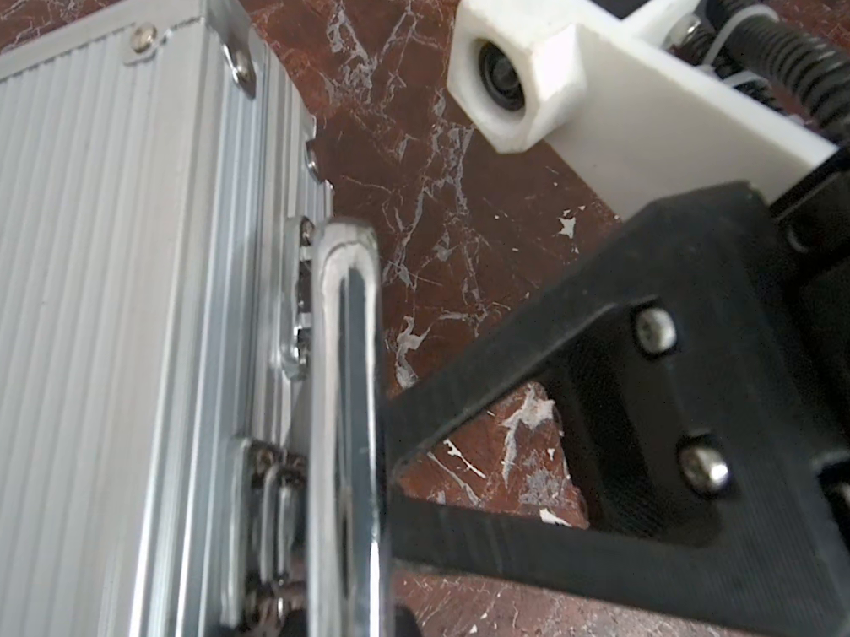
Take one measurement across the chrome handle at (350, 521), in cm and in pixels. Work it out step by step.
Physical size ≈ 1.0 cm
Edges: (307, 523), (385, 521)
Size in the image = √((385 - 307)² + (523 - 521)²) = 78 px
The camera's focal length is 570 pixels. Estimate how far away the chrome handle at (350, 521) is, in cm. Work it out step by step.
Distance = focal length · physical size / size in the image = 570 · 1.0 / 78 = 7.3 cm
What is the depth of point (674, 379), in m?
0.091
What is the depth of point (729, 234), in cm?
9.3
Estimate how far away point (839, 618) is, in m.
0.077
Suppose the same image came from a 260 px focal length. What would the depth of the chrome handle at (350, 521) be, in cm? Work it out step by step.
Distance = focal length · physical size / size in the image = 260 · 1.0 / 78 = 3.3 cm
